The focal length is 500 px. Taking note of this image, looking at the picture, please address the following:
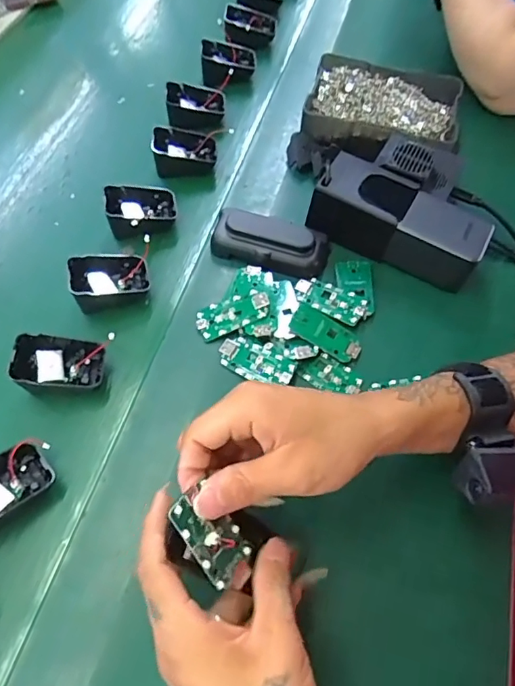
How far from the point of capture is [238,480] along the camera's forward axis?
0.28 meters

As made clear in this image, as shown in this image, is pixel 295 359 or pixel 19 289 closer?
pixel 295 359

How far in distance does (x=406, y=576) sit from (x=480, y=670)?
0.214 feet

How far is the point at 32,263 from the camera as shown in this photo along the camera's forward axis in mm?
488

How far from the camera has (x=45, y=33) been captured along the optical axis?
30.70 inches

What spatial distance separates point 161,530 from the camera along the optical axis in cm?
27.9

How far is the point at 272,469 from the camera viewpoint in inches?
10.83

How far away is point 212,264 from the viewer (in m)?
0.48

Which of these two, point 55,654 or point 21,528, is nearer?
point 55,654

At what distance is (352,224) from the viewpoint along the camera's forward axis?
46.5 cm

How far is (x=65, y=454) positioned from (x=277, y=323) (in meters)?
0.20

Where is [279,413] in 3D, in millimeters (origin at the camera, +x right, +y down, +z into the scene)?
(12, 39, 280)

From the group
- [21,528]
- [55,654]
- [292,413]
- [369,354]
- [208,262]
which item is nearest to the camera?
[292,413]

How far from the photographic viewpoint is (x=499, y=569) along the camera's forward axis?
1.138ft

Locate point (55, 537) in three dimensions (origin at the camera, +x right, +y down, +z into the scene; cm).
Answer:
(-14.5, 14.0, 36.0)

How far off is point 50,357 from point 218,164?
29.2 centimetres

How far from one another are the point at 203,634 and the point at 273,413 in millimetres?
117

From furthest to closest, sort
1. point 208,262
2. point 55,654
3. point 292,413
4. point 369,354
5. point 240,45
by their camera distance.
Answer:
point 240,45 → point 208,262 → point 369,354 → point 55,654 → point 292,413

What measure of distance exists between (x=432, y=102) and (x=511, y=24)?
10.6cm

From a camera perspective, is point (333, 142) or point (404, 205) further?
point (333, 142)

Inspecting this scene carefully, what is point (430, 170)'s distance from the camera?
0.47m

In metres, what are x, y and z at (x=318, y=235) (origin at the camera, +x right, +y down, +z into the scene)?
(0.056, -0.100, 0.465)

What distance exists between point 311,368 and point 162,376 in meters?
0.12
